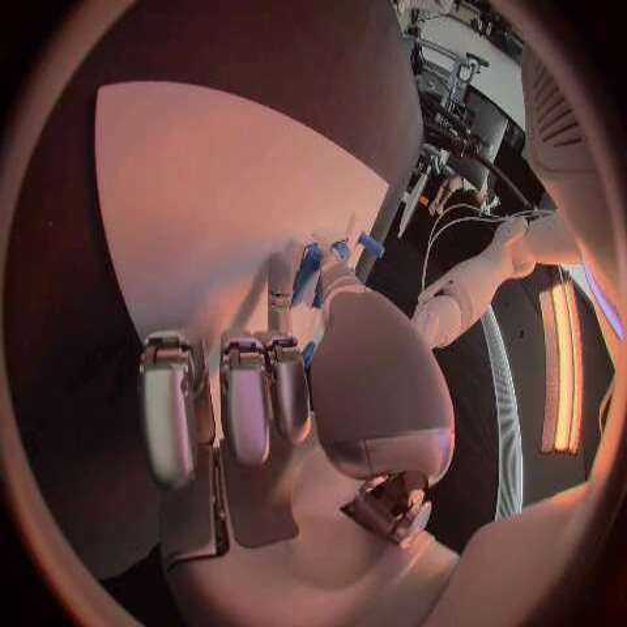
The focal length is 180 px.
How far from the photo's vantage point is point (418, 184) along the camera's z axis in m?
1.215

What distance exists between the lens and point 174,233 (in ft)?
0.198

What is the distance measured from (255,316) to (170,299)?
3.04 inches

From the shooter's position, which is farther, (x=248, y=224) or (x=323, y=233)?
(x=323, y=233)

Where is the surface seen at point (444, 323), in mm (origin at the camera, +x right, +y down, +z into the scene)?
(283, 18, 305)

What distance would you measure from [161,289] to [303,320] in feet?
0.663

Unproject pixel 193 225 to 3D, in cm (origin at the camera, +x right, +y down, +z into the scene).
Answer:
(-5.3, -3.2, 6.7)

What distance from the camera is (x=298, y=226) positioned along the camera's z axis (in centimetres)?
13.3

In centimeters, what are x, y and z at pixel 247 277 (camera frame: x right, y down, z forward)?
(-4.2, -1.9, 11.5)

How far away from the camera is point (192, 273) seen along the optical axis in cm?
7.8

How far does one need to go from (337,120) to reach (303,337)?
255 millimetres

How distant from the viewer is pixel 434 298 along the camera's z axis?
33.8cm

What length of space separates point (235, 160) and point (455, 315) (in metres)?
0.422

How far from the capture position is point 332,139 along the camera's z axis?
10.8cm

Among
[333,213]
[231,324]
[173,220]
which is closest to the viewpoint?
[173,220]

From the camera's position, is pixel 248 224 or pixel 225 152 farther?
pixel 248 224

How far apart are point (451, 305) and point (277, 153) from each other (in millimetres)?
396

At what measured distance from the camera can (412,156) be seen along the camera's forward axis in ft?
1.181

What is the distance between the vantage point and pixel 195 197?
0.061 m

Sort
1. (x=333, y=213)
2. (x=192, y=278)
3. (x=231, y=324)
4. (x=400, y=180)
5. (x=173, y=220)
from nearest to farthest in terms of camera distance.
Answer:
(x=173, y=220), (x=192, y=278), (x=231, y=324), (x=333, y=213), (x=400, y=180)

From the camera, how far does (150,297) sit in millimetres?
62

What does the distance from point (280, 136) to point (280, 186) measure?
0.025 meters

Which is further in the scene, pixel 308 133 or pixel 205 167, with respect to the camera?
pixel 308 133
